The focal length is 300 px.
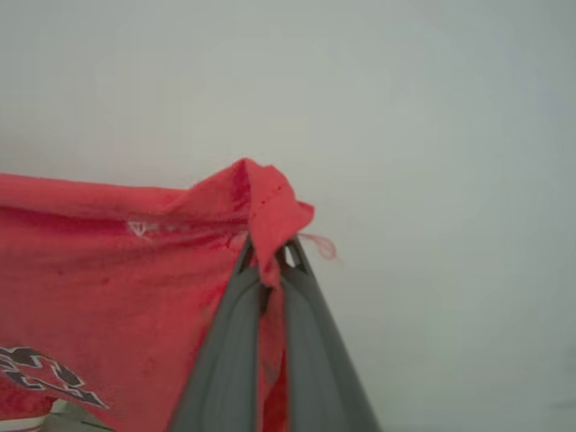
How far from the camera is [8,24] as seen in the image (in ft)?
0.69

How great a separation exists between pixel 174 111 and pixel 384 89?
16.8cm

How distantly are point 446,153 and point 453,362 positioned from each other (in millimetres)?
262

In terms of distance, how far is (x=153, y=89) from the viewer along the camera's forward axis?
0.23 meters

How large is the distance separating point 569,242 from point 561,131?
0.11 m

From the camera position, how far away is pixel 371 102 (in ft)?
0.74

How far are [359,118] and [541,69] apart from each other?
0.13 metres

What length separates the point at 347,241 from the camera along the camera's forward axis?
0.940 ft

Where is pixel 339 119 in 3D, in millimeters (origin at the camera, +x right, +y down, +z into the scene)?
(40, -77, 234)

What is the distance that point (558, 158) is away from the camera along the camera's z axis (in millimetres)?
238

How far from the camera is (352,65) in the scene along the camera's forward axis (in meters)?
0.22

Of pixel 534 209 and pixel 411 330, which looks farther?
pixel 411 330

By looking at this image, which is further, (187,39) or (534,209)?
(534,209)

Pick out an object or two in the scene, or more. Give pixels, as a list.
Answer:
- red-and-white fabric jersey shirt (65, 251)

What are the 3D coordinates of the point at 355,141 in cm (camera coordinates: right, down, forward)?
(5.5, -6.1, 24.2)

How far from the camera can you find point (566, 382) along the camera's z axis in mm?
361

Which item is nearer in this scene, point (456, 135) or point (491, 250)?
point (456, 135)

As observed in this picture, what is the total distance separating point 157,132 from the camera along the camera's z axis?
24.6 centimetres
